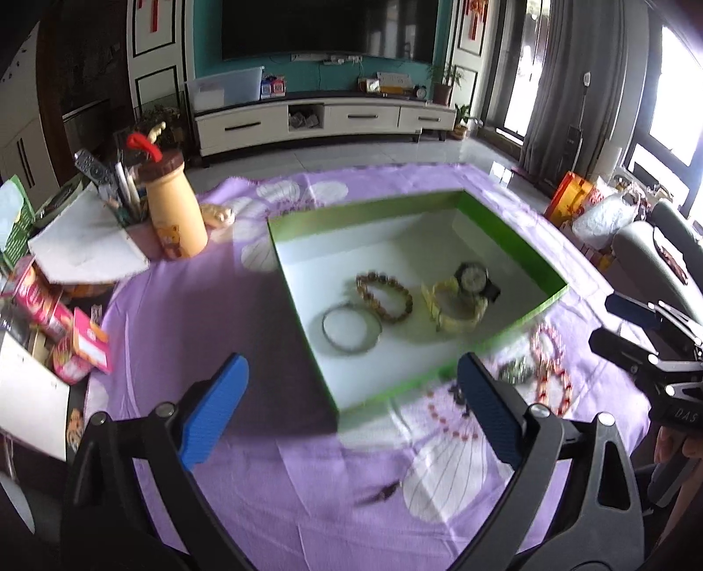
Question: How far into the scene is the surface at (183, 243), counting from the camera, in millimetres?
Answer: Looks like 307 mm.

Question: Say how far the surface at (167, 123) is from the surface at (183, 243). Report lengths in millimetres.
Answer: I get 1644 mm.

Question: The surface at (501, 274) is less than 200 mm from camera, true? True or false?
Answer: false

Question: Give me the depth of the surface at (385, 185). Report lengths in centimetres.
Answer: Roughly 48.8 cm from the viewpoint.

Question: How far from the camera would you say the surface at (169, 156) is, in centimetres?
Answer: It's about 24.7 cm away.

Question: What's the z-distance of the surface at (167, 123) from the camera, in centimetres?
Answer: Around 122.4 cm.

